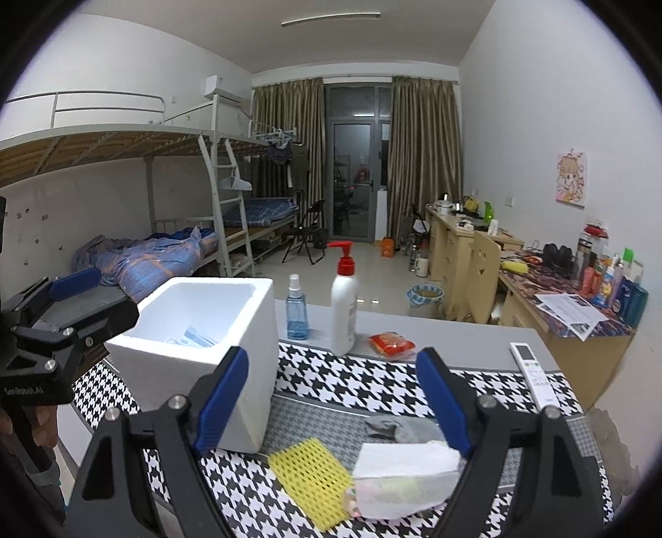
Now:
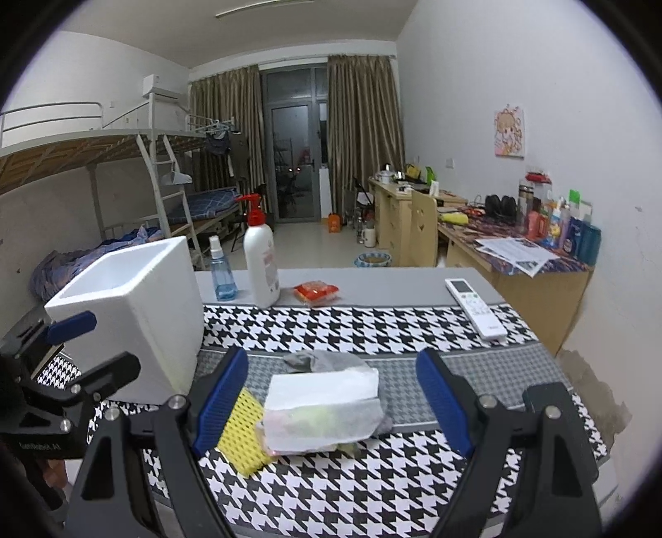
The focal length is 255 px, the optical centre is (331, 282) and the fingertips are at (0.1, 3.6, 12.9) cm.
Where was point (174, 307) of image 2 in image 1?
[260, 360]
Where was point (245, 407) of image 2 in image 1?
[326, 466]
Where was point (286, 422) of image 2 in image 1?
[377, 492]
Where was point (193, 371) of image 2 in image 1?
[267, 420]
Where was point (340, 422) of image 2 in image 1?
[423, 493]
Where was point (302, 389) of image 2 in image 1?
[390, 459]
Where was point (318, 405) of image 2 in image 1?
[404, 476]
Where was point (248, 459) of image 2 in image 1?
[329, 517]
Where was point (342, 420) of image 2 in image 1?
[425, 491]
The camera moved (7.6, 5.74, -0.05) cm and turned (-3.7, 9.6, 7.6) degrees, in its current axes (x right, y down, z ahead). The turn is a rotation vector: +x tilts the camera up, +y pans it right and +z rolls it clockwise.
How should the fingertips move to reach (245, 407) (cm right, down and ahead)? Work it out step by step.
Match in image 1: (326, 466)
Lens distortion: too large to triangulate
Depth by eye ≈ 24.4 cm
Right of the camera ≈ -9.5 cm
Down from the camera ≈ 13.7 cm
From the fingertips = (right, down, depth) − fingertips = (-9.5, 13.7, 24.4) − (0.1, 3.6, 12.9) = (-9.6, 10.1, 11.5) cm
Is that point where the fingertips would close? no
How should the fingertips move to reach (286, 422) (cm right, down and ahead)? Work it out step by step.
Match in image 1: (377, 492)
Lens distortion: too large to triangulate
Depth by eye ≈ 19.4 cm
Right of the camera ≈ -3.9 cm
Down from the camera ≈ 12.2 cm
From the fingertips = (right, down, depth) − fingertips = (-3.9, 12.2, 19.4) − (0.1, 3.6, 12.9) = (-4.0, 8.6, 6.5) cm
Is that point where the fingertips would close? no
